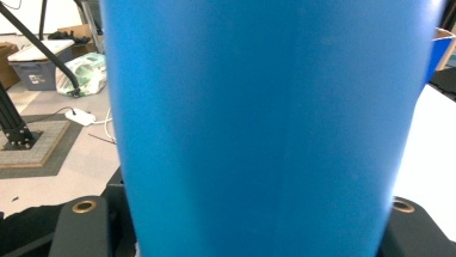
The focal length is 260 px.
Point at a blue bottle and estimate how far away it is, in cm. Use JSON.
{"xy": [265, 87], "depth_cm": 4.4}
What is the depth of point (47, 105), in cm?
202.1
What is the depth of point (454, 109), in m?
0.493
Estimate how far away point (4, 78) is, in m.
2.261
